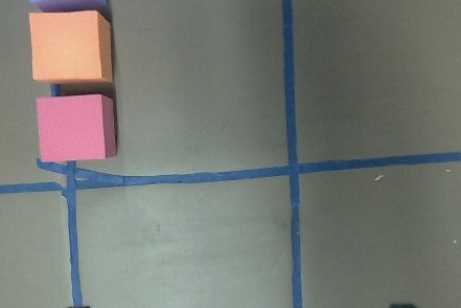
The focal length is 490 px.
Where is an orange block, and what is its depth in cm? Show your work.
Pixel: (69, 42)
Edges: (32, 49), (110, 46)
Size in the image = sqrt((110 - 32)**2 + (49 - 46)**2) = 78 px
Real size ~ 6.6 cm
Depth = focal length * real size / size in the image = 490 * 6.6 / 78 = 41.5 cm
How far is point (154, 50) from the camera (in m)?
0.461
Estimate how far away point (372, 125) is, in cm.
47.2
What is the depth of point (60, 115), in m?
0.427
